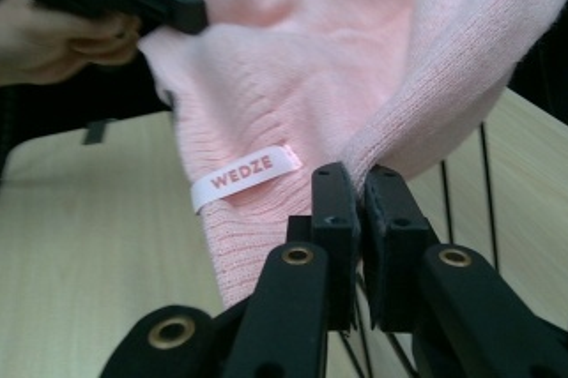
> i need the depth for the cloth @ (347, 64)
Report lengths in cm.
Approximately 17.0 centimetres
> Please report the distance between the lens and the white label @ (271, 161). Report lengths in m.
Approximately 0.151 metres
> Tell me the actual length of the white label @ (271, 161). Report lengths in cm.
Approximately 4.4 centimetres
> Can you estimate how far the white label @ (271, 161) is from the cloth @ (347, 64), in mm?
Approximately 57 millimetres
